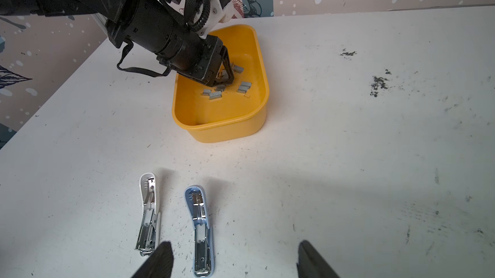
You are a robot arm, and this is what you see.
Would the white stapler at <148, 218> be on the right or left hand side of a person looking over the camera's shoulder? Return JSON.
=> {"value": "left"}
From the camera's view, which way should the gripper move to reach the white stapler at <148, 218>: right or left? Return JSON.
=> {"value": "left"}
